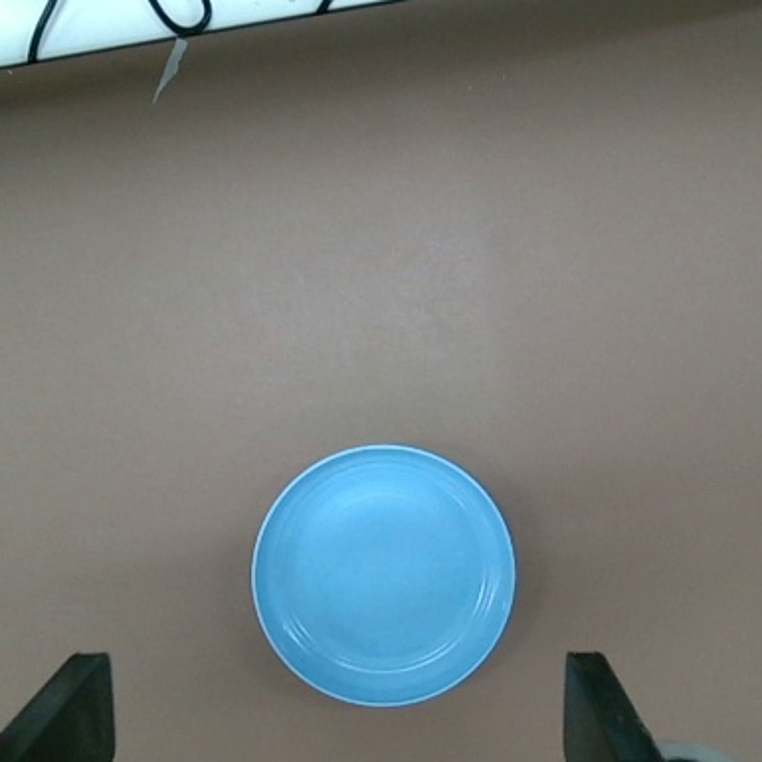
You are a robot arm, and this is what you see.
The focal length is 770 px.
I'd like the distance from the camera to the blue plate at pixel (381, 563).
59.6 centimetres
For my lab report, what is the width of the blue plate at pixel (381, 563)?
19.8 centimetres
